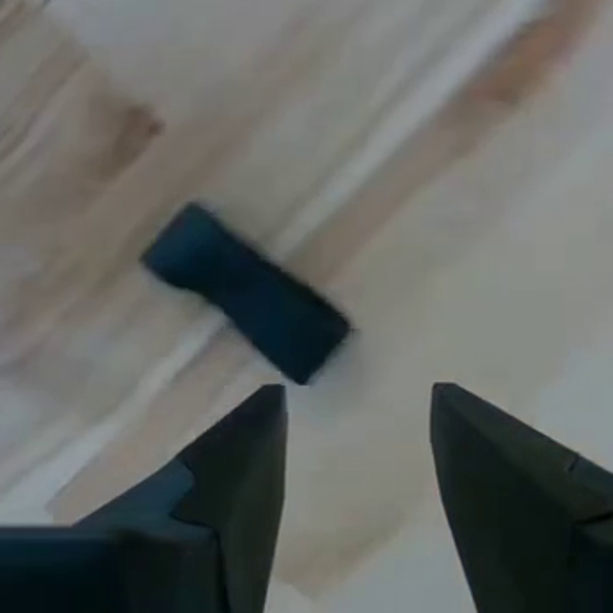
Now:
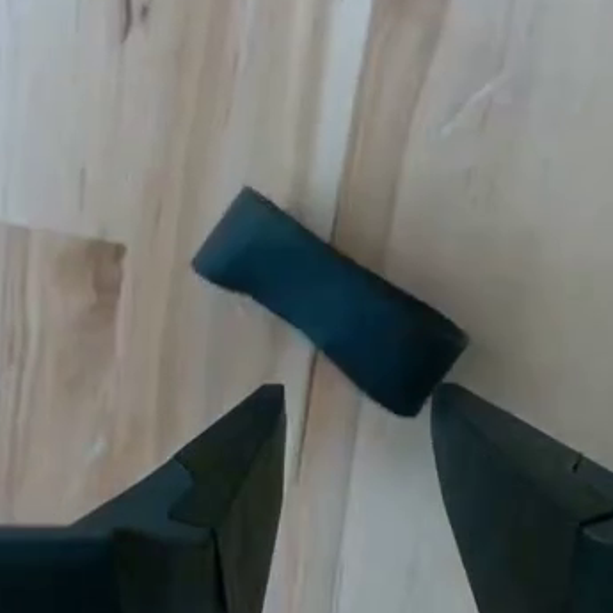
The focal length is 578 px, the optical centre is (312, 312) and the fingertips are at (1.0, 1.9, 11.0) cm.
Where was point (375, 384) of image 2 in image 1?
[277, 354]
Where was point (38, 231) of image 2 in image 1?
[94, 63]
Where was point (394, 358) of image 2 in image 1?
[297, 340]
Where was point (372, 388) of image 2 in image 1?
[273, 356]
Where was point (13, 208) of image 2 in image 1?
[83, 28]
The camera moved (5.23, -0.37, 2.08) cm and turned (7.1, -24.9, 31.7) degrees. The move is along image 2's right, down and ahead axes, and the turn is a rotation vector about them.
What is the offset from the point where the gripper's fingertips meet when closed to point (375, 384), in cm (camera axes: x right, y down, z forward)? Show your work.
Match in image 1: (277, 354)
Lens distortion: small
With the camera's turn undone = (277, 354) rotated by (-7.1, 24.9, -31.7) degrees = (580, 371)
Disparity in x = 580 − 375 = 205 px
Pixels from centre = 580 − 312 = 268 px
Depth = (focal length × move right − pixels from centre × move ahead) / disparity = (578 × 5.23 − 268 × 2.08) / 205 = (3022.94 − 557.44) / 205 = 2465.5 / 205 = 12.0 cm
Right of the camera = (x − centre x) × depth / focal length = (375 − 312) × 12.0 / 578 = 1.3 cm
Down from the camera = (y − centre y) × depth / focal length = (384 − 312) × 12.0 / 578 = 1.5 cm
From the fingertips = (right, down, depth) − fingertips = (1.3, 1.5, 12.0) − (1.0, 1.9, 11.0) = (0.3, -0.4, 1.0) cm
Between the fingers? maybe
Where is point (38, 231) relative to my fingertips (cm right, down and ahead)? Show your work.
Match in image 1: (94, 63)
Lens distortion: small
With the camera's turn undone = (94, 63) rotated by (-7.1, 24.9, -31.7) degrees = (280, 228)
Disparity in x = 280 − 38 = 242 px
Pixels from centre = 280 − 312 = -32 px
Depth = (focal length × move right − pixels from centre × move ahead) / disparity = (578 × 5.23 − (-32) × 2.08) / 242 = (3022.94 − (-66.56)) / 242 = 3089.5 / 242 = 12.8 cm
Right of the camera = (x − centre x) × depth / focal length = (38 − 312) × 12.8 / 578 = -6.1 cm
Down from the camera = (y − centre y) × depth / focal length = (231 − 312) × 12.8 / 578 = -1.8 cm
From the fingertips = (right, down, depth) − fingertips = (-6.1, -1.8, 12.8) − (1.0, 1.9, 11.0) = (-7.1, -3.7, 1.8) cm
Between the fingers? no
